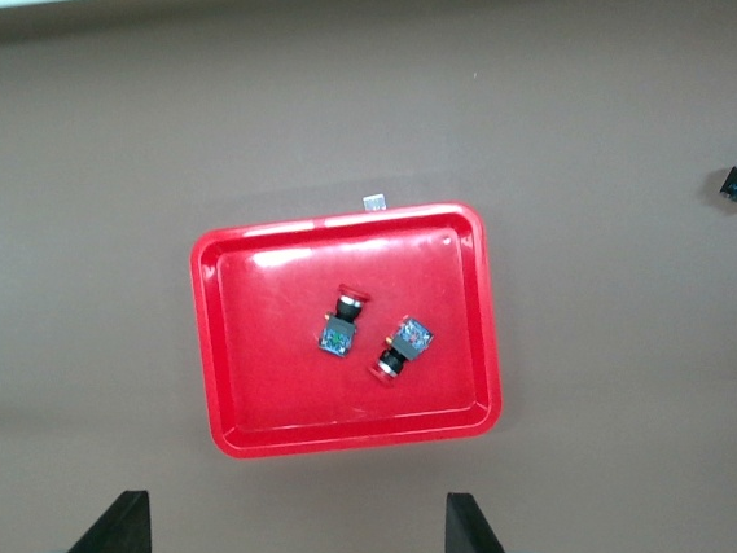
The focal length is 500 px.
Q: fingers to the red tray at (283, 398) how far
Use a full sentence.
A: The distance separating the red tray from the fingertips is 43.8 cm.
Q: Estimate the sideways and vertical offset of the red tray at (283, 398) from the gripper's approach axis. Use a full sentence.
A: To center the red tray at (283, 398) on the tool axis, the gripper moves 4.8 cm left and 7.6 cm down.
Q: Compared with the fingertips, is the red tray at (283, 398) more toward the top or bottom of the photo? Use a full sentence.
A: The red tray at (283, 398) is closer to the top edge than the fingertips.
